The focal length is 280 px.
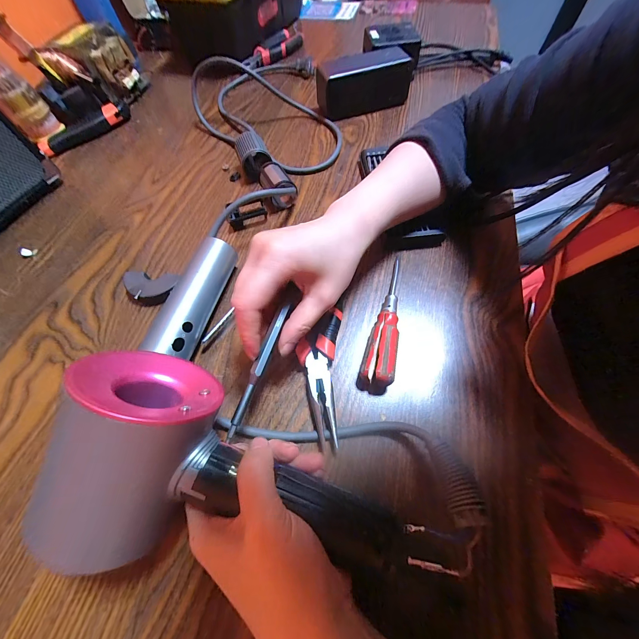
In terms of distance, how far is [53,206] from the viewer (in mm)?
352

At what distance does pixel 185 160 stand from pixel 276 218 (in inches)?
7.08

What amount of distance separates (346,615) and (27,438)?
267 mm

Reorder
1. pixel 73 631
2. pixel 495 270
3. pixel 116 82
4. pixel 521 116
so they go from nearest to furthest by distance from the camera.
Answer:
1. pixel 73 631
2. pixel 521 116
3. pixel 495 270
4. pixel 116 82

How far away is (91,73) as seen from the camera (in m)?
0.401

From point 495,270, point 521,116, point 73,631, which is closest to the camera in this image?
point 73,631

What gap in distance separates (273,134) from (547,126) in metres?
0.329

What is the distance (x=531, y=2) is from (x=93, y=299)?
1651 millimetres

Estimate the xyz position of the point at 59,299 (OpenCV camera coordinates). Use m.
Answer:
(-0.269, -0.021, 0.286)

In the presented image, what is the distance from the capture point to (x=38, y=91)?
1.258 ft

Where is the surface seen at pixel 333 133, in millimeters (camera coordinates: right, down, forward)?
(21, -267, 396)

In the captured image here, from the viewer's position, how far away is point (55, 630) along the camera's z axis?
0.169 m

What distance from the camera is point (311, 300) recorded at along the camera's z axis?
195 mm

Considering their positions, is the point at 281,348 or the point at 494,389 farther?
the point at 494,389

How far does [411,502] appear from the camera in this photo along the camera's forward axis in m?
0.188

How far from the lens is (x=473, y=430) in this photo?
0.691 feet

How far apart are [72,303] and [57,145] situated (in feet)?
0.968

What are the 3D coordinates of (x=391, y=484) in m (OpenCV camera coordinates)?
(0.051, 0.117, 0.197)

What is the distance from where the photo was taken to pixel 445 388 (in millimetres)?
227

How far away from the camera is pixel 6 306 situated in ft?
0.932

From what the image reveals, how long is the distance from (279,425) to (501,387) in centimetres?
18.2

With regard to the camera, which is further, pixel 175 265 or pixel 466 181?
pixel 175 265

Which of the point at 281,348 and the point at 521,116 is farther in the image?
the point at 521,116
